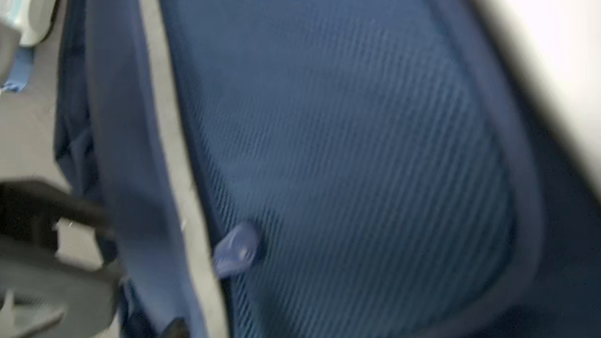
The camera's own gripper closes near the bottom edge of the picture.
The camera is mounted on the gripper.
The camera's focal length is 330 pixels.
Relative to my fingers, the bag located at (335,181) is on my right.
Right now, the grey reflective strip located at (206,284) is 0.038 meters from the gripper tips.
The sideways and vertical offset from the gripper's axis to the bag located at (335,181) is 0.011 meters to the right and 0.040 meters up.
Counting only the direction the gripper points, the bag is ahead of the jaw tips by 0.012 meters.
